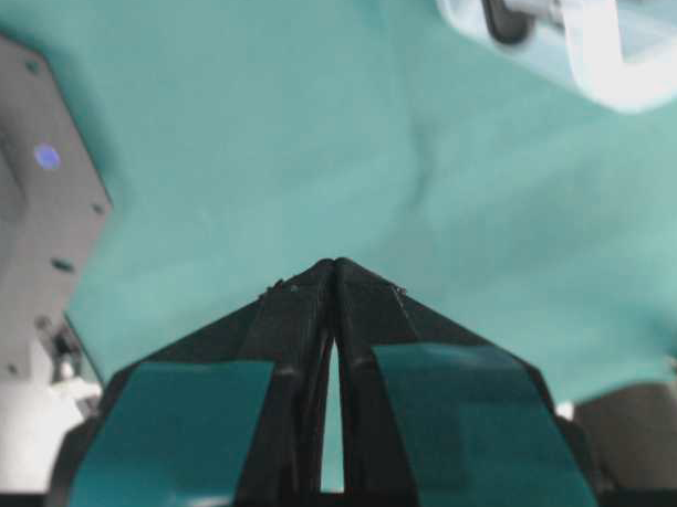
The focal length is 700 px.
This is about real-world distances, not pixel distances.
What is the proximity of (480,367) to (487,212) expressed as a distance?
0.39 meters

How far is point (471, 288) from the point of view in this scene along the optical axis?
497 mm

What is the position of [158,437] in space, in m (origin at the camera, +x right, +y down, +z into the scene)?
(-0.020, 0.021, 0.080)

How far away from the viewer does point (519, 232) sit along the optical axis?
486 millimetres

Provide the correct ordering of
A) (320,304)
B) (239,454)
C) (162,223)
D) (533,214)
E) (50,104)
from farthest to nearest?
(533,214)
(162,223)
(50,104)
(320,304)
(239,454)

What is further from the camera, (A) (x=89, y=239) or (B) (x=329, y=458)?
(B) (x=329, y=458)

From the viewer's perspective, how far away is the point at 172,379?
92mm

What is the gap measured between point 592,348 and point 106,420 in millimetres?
523

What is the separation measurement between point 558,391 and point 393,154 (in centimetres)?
25.5

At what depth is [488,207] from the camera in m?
0.47

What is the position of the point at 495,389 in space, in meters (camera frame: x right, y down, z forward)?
(0.020, 0.018, 0.091)

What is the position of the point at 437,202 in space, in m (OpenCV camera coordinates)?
(0.064, -0.033, 0.459)

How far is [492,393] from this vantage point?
0.09 m

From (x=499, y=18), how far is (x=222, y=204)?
0.635ft

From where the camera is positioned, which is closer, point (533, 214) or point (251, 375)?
point (251, 375)

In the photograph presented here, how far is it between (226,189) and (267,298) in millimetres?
295

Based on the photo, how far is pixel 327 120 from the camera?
1.360ft

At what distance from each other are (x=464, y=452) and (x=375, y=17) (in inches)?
13.84

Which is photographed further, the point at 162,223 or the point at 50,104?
the point at 162,223

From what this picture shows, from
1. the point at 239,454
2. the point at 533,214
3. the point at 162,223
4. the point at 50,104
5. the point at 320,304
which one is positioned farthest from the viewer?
the point at 533,214

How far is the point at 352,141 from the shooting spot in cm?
42.4

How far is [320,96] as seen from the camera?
40.7 cm

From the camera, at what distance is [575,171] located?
476mm
